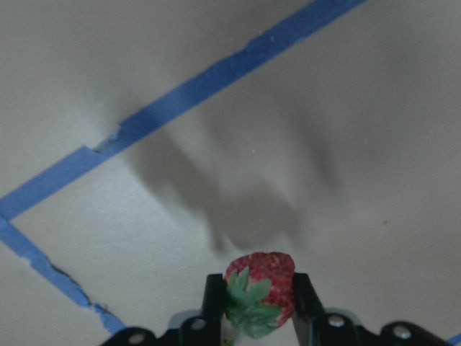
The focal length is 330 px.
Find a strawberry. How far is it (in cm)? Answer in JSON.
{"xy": [258, 277], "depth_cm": 13.3}
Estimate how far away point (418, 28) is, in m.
0.131
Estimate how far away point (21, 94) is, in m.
0.121
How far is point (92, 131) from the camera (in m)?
0.131
